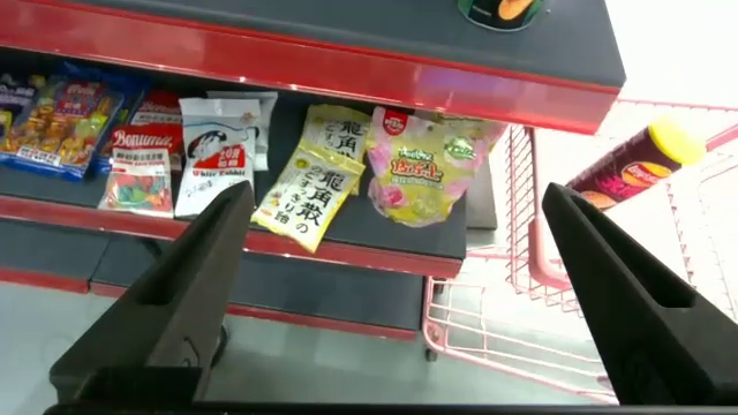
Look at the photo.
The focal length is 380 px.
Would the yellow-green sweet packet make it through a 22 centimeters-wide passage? yes
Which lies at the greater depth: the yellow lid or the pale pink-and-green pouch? The pale pink-and-green pouch is farther.
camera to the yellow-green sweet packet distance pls 67.0 centimeters from the camera.
